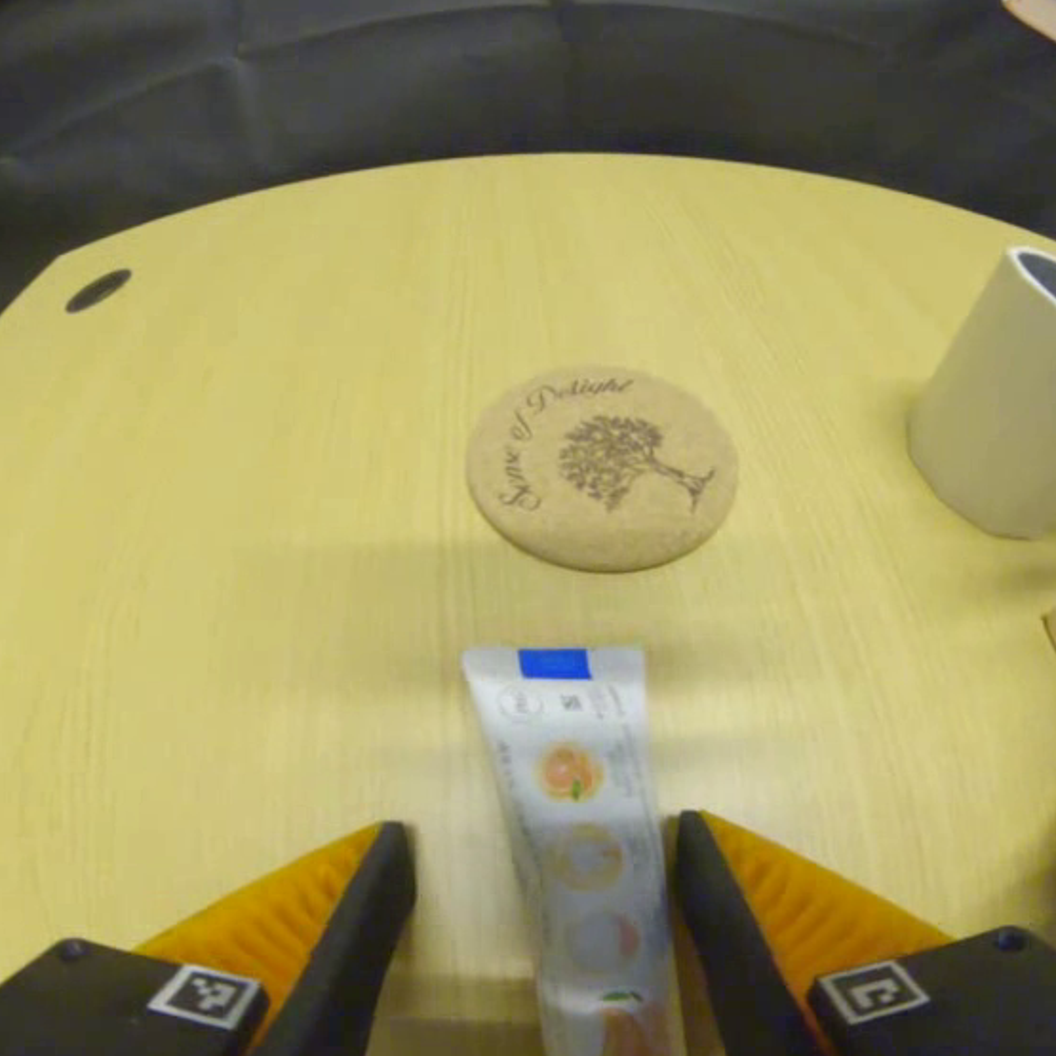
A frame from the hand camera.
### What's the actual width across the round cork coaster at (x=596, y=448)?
0.100 m, roughly.

